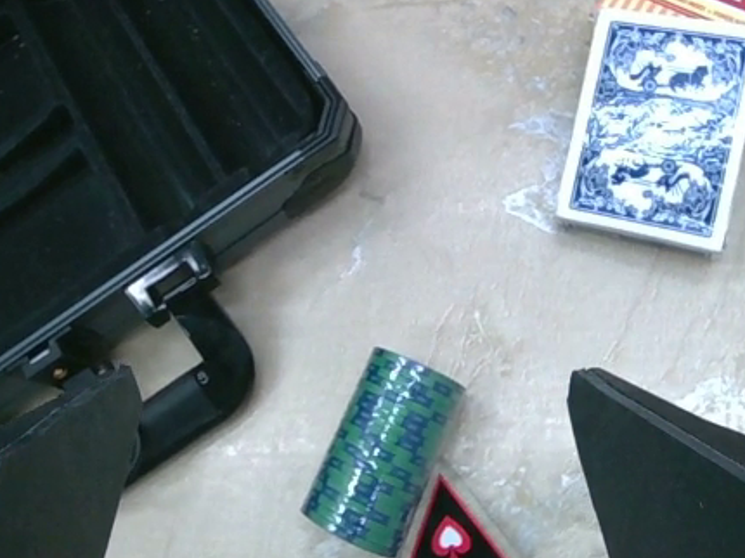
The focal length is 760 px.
bigger one among the blue patterned card deck located at column 674, row 68 and the teal chip roll located at column 375, row 473 ... blue patterned card deck
